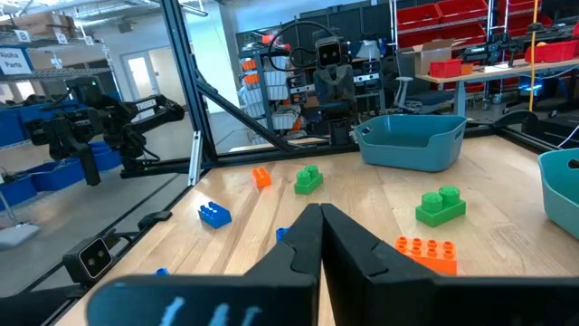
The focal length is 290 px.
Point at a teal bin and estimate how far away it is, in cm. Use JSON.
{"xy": [386, 132], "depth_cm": 69.4}
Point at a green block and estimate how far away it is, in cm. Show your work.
Pixel: (443, 206)
Endpoints: (416, 216), (459, 197)
Size in the image = √((459 - 416)² + (216 - 197)²) = 47 px
Actual size ≈ 6.2 cm
Depth = focal length × actual size / size in the image = 290 × 6.2 / 47 = 38.3 cm
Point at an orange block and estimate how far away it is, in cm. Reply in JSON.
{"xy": [432, 253], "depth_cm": 31.1}
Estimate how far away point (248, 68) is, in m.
2.918
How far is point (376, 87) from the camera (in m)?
4.105
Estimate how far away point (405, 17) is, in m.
3.561
